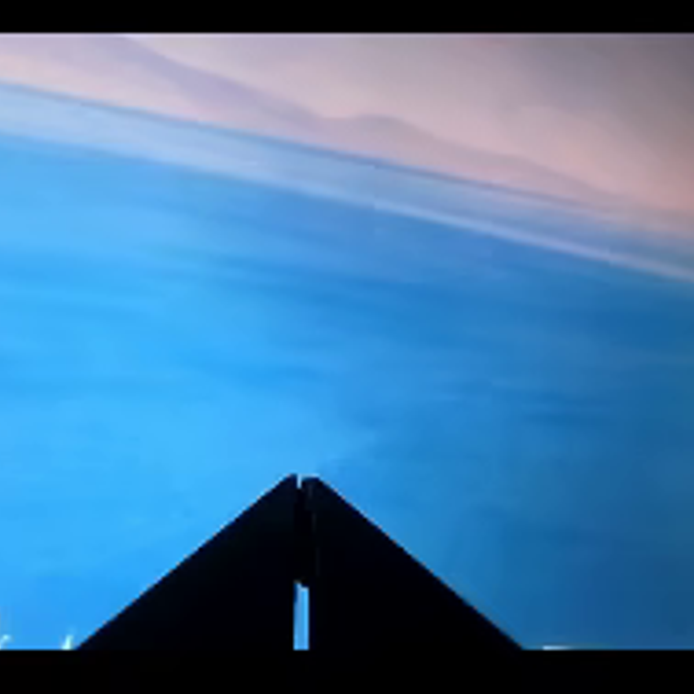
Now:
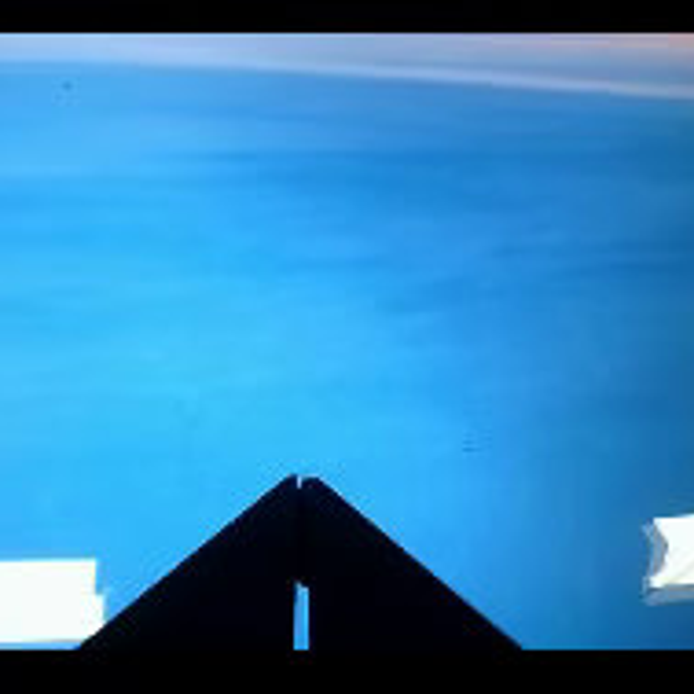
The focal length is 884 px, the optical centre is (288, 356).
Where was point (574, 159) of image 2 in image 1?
[553, 319]
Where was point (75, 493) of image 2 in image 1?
[29, 575]
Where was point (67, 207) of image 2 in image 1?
[70, 290]
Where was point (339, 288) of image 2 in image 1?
[319, 408]
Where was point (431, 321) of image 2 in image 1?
[401, 452]
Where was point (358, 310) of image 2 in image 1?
[333, 431]
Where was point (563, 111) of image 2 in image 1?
[548, 273]
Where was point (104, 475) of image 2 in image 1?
[61, 561]
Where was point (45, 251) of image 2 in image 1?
[41, 329]
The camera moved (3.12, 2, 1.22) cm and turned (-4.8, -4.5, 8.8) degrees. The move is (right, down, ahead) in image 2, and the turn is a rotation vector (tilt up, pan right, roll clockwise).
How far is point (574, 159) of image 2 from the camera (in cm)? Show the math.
In image 1: (553, 319)
Lens distortion: small
Without the rotation = (553, 319) rotated by (4.8, 4.5, -8.8) degrees = (618, 195)
Parallax in x = 618 - 574 = 44 px
Pixels from centre = 618 - 288 = 330 px
Depth = (focal length * move right - pixels from centre * move ahead) / parallax = (884 * 3.12 - 330 * 1.22) / 44 = (2758.08 - 402.6) / 44 = 2355.48 / 44 = 53.5 cm
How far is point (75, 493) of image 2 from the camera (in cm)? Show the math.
In image 1: (29, 575)
Lens distortion: small
Without the rotation = (29, 575) rotated by (4.8, 4.5, -8.8) degrees = (136, 525)
Parallax in x = 136 - 75 = 61 px
Pixels from centre = 136 - 288 = -152 px
Depth = (focal length * move right - pixels from centre * move ahead) / parallax = (884 * 3.12 - (-152) * 1.22) / 61 = (2758.08 - (-185.44)) / 61 = 2943.52 / 61 = 48.3 cm
